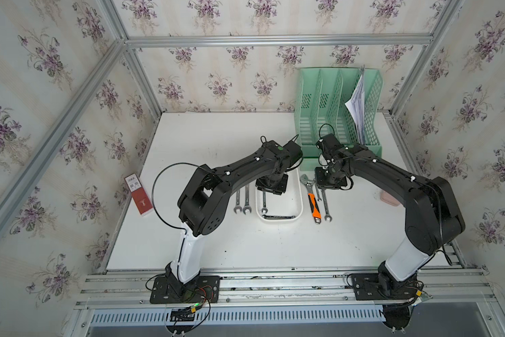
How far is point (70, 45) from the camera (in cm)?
72.2
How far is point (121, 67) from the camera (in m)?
0.987
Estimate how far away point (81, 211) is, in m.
0.764
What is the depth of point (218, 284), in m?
0.749
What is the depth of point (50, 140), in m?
0.623
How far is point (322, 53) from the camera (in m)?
1.045
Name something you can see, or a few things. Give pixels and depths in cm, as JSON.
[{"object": "silver wrench at tray bottom", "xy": [267, 217], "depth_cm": 89.2}, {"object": "silver open end wrench", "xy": [328, 216], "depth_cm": 89.3}, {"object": "white papers in organizer", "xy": [356, 103], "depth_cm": 88.3}, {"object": "aluminium rail frame", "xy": [246, 295], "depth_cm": 74.1}]
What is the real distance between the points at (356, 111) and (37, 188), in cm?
97.1
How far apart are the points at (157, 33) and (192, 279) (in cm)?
86.5
